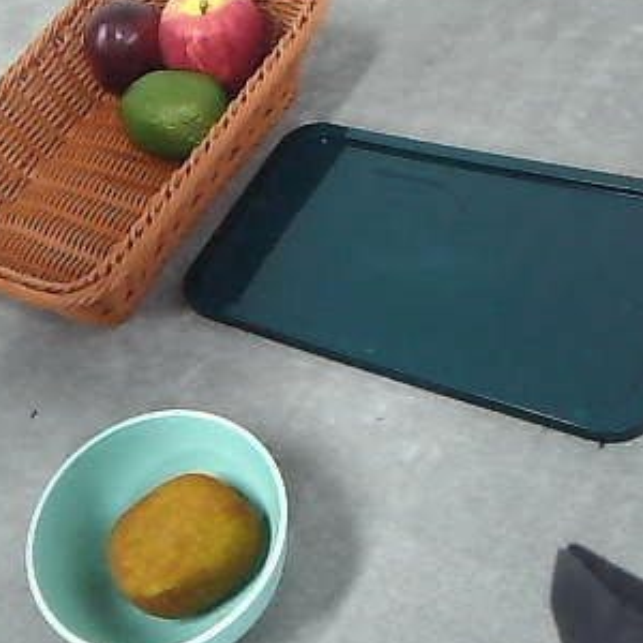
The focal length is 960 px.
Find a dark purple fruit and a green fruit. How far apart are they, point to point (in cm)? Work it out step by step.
Dark purple fruit: at (125, 41), depth ~ 63.8 cm
Green fruit: at (174, 110), depth ~ 59.1 cm
Offset in the image plane ~ 6.6 cm
Depth offset = 63.8 - 59.1 = 4.7 cm
Straight-line distance = sqrt(offset in the image plane**2 + depth offset**2) = sqrt(6.6**2 + 4.7**2) = 8.1 cm
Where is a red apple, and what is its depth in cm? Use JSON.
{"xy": [217, 33], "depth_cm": 60.6}
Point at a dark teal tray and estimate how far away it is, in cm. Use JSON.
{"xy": [461, 273], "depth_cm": 52.6}
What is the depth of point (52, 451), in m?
0.535
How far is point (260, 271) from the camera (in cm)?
56.6
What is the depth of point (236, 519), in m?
0.435
